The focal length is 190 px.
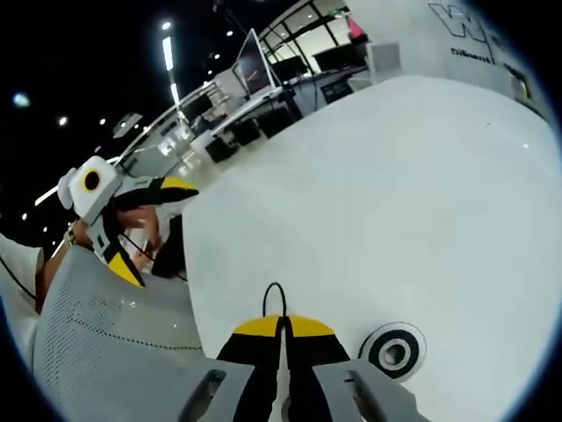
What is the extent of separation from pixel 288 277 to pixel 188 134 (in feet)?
16.49

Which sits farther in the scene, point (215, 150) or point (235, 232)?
point (215, 150)

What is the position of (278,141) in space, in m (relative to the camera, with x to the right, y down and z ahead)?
(-0.013, -0.206, 0.439)

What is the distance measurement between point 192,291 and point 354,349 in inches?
8.02

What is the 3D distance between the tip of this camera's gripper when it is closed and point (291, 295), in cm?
2.9

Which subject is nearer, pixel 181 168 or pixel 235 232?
pixel 235 232

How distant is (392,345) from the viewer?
3.04 inches

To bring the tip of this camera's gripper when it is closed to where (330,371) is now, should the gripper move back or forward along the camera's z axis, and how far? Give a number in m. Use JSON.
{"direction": "back", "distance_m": 0.078}

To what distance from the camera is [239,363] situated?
0.170ft

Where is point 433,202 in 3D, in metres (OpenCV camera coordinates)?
(0.151, -0.021, 0.142)

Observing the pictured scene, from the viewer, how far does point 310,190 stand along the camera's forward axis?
0.796 feet

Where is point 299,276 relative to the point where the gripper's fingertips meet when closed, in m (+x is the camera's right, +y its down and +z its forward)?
(0.011, -0.013, 0.038)

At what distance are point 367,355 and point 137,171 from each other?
5362 millimetres

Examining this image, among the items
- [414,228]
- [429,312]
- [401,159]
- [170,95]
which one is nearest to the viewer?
[429,312]

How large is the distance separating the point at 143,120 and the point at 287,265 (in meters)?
5.23

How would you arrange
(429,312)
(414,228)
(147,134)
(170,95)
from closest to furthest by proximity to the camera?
(429,312) → (414,228) → (170,95) → (147,134)

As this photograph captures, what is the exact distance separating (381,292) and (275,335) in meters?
0.09

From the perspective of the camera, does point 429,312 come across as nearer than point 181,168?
Yes

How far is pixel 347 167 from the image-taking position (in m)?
0.24

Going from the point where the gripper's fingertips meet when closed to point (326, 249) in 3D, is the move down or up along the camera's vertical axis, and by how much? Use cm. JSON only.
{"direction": "up", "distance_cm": 3.7}

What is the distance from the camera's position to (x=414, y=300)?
0.10 m

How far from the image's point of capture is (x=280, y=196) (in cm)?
26.4

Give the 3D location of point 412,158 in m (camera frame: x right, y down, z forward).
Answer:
(0.171, -0.086, 0.193)

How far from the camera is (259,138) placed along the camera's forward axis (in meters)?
3.10

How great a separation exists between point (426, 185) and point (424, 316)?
5.46 inches

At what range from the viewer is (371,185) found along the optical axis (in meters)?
0.20

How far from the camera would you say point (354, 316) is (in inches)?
4.65
